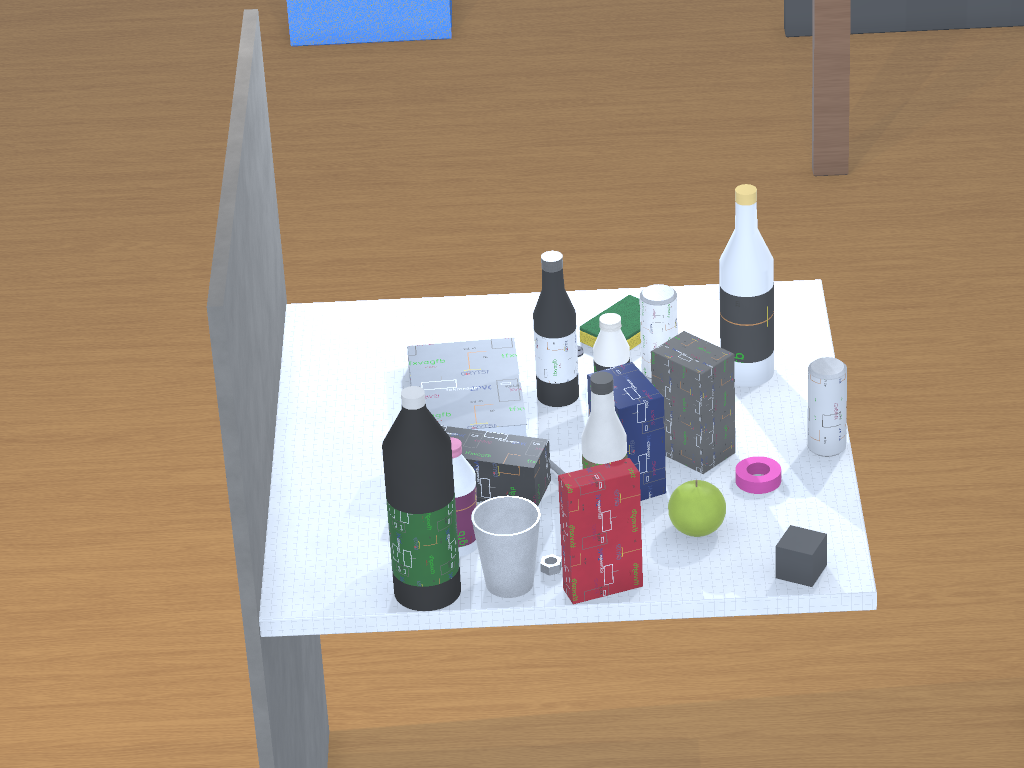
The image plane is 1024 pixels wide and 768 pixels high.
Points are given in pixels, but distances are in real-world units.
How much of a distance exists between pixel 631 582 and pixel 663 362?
339mm

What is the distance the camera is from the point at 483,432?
4.431 meters

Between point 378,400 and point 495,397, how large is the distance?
182 mm

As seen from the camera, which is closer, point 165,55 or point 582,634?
point 582,634

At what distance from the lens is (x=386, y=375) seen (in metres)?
4.689

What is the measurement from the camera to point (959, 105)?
23.021 ft

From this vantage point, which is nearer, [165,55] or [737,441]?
[737,441]

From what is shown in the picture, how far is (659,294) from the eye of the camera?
458.5cm

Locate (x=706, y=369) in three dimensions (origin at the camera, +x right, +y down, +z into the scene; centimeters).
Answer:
(26.1, -1.9, 436.3)

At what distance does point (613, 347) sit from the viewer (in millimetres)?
4495

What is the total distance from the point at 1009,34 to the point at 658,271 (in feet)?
4.153

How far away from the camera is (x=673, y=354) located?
4398 mm

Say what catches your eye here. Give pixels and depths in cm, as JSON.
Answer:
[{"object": "can", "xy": [656, 320], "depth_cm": 458.4}, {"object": "box", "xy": [696, 400], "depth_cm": 438.4}]

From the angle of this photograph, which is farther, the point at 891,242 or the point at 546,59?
the point at 546,59

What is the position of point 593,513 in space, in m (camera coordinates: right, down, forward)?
(0.104, 0.165, 4.145)

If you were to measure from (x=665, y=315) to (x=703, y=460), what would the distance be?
0.836ft

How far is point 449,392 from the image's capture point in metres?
4.579

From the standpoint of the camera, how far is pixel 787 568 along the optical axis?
4220 mm
